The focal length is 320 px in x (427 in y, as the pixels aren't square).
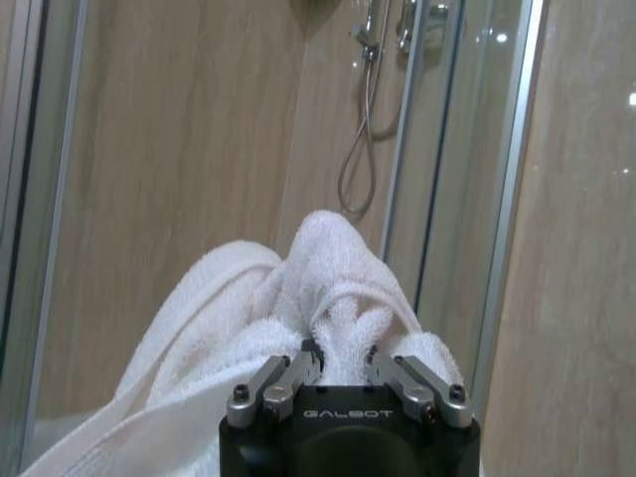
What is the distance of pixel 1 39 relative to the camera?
73.5 cm

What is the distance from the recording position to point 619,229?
25.17 inches

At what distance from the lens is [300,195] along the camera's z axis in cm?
123.0

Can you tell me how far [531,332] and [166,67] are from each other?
110.9 centimetres

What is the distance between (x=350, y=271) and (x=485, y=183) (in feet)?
2.304

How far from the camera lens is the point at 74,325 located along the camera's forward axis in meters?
0.832

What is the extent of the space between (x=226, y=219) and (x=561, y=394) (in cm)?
100.5

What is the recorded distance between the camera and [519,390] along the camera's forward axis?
0.730 metres

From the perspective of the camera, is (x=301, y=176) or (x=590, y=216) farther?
(x=301, y=176)

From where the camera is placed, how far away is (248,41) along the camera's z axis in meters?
1.130

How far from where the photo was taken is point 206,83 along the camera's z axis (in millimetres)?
1039

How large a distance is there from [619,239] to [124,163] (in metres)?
1.187

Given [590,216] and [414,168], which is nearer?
[590,216]

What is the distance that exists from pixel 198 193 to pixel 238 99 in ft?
0.947

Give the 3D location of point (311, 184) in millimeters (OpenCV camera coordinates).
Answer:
(-39, -162, 1205)

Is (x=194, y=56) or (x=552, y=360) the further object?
(x=194, y=56)

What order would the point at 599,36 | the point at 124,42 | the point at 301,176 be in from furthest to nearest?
the point at 301,176 → the point at 124,42 → the point at 599,36

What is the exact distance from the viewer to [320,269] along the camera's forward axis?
0.689 ft

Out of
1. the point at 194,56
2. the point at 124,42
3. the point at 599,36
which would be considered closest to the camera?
the point at 599,36

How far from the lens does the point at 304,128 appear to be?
4.127ft

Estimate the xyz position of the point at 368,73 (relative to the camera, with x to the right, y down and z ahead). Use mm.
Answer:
(155, -423, 1071)

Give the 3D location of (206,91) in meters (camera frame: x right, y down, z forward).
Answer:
(-0.377, -0.366, 1.041)

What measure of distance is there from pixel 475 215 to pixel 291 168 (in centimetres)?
71.8
